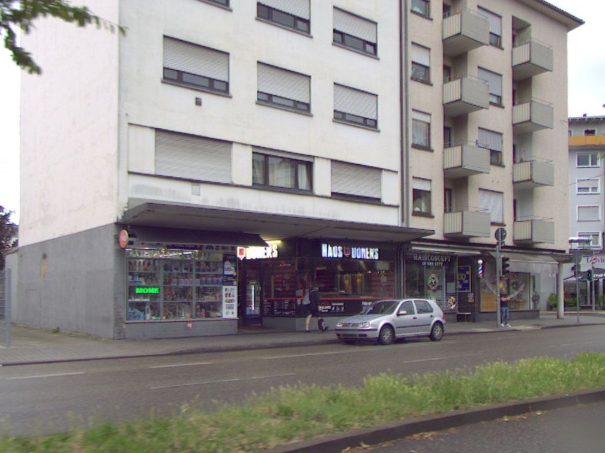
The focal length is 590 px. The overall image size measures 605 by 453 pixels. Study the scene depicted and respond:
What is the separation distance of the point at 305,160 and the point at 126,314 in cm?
926

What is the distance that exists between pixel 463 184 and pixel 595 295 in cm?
2510

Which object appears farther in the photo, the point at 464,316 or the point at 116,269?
the point at 464,316

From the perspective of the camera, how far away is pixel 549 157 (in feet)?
114

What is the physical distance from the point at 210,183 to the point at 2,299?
7.50m

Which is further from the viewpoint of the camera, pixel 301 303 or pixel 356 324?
pixel 301 303

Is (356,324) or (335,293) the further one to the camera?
(335,293)

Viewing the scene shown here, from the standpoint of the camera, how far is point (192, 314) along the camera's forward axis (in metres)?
19.1

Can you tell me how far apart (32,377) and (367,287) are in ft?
61.2

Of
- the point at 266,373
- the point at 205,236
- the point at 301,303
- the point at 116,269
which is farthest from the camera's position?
the point at 301,303

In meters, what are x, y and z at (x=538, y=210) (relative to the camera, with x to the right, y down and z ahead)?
(12.59, -0.74, 33.79)

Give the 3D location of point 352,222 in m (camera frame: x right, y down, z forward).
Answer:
(1.77, -0.13, 21.89)

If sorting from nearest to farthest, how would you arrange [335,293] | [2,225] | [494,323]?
[335,293] → [494,323] → [2,225]

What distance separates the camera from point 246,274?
26917 mm

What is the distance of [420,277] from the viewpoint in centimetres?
3197

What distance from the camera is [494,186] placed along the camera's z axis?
102ft

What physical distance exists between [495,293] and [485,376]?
20.7 metres

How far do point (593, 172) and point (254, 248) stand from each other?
56.3 metres

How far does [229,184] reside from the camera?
2023 cm

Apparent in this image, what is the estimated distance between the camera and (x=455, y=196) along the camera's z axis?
29687mm

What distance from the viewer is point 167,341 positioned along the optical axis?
1638cm

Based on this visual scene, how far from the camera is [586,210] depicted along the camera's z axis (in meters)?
68.3

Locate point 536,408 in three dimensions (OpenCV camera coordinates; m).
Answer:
(2.79, 2.11, 7.33)
